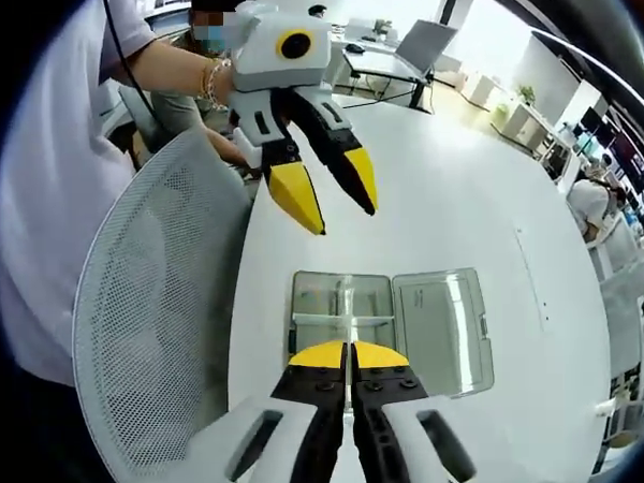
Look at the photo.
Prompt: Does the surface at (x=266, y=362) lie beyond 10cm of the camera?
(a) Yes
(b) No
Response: (a) Yes

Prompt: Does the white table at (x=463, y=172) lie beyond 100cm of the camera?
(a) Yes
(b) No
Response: (b) No

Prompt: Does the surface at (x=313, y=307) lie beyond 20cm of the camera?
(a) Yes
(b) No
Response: (a) Yes

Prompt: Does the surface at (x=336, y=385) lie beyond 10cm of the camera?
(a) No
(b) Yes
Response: (a) No

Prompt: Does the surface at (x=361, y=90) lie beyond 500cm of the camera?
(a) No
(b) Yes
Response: (a) No

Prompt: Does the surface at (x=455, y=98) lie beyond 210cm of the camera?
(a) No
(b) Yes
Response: (b) Yes

